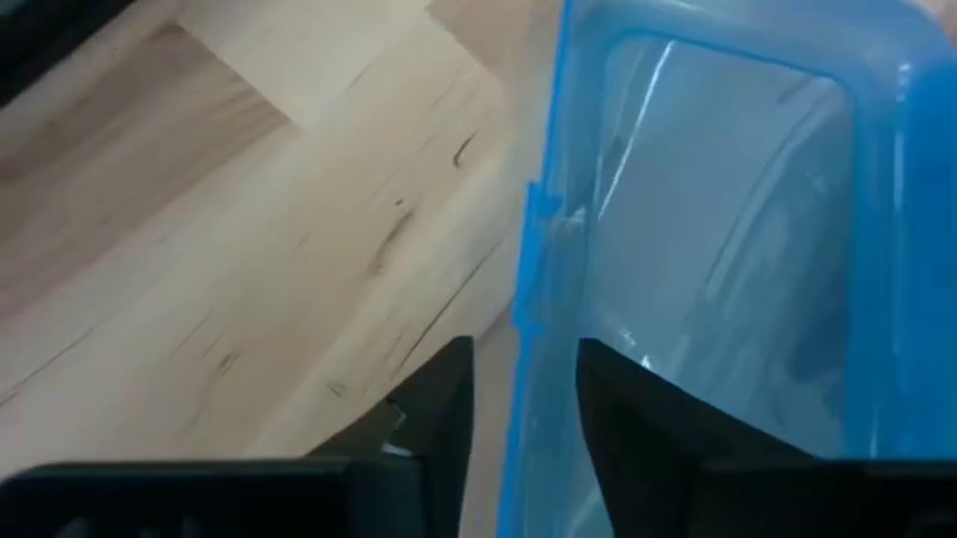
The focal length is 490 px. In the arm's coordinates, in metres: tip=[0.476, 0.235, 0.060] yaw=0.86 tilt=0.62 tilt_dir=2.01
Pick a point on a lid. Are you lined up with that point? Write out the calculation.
Lid: pixel (718, 238)
Spot straight below the gripper: (483, 362)
Error right in the image ≈ 0.083 m
Error up in the image ≈ 0.043 m
Image right, in the arm's axes = (cos(yaw), sin(yaw)) = (cos(0.86), sin(0.86)) = (0.652, 0.758)
Image up, in the arm's axes = (-sin(yaw), cos(yaw)) = (-0.758, 0.652)
Move = error right * image right + error up * image up = 0.083 * (0.652, 0.758) + 0.043 * (-0.758, 0.652) = (0.022, 0.091) m
Goal = tip + move = (0.476, 0.235) + (0.022, 0.091) = (0.498, 0.326) m
Length of the move = sqrt(0.022^2 + 0.091^2) = 0.094 m
Lined up (within 0.02 m)? 0.094 >= 0.02, so no
